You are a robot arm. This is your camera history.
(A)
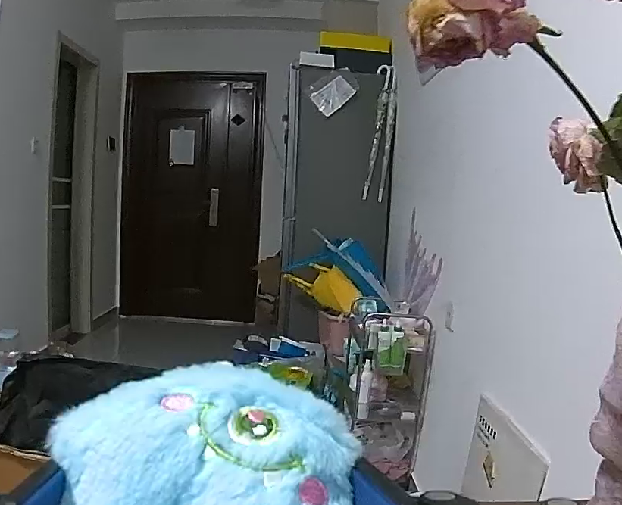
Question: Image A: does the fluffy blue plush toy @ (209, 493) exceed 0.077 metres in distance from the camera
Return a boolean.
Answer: true

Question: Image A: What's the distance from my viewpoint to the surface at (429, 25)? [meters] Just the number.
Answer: 0.27

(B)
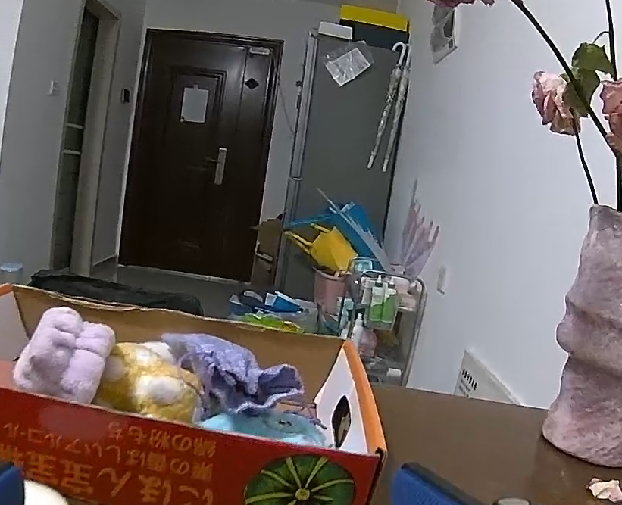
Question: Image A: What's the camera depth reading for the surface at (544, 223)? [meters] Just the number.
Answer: 1.17

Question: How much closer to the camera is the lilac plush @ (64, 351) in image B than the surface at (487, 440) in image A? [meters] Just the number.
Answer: 0.96

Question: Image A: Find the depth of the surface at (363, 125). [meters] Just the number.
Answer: 2.96

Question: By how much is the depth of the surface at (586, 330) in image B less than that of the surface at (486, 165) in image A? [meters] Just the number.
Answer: 1.07

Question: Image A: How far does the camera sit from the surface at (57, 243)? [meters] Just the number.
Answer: 3.57

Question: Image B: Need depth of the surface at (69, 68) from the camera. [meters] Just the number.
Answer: 3.21

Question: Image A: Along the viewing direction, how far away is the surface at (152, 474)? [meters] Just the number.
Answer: 0.11

